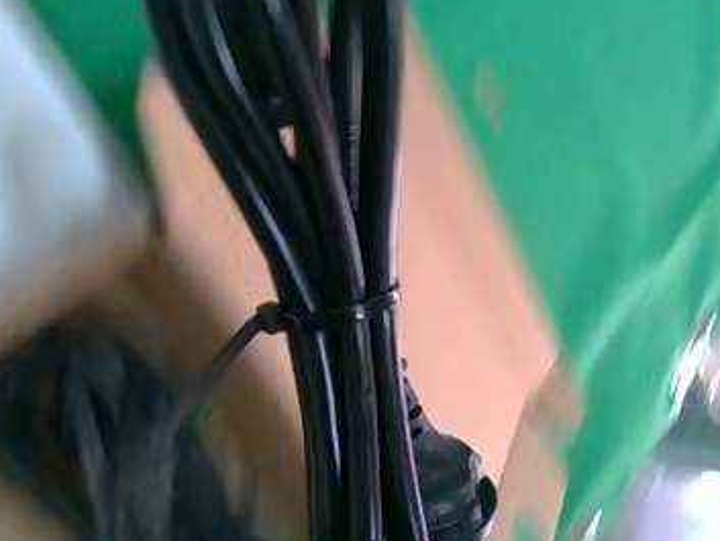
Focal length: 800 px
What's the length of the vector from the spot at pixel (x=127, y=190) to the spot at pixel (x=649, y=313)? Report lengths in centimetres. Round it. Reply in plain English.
It's about 42 cm.

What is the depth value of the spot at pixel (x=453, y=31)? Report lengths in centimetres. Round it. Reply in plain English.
Its depth is about 47 cm.

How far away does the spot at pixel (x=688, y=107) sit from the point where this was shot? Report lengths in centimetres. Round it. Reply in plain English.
Close to 65 cm.

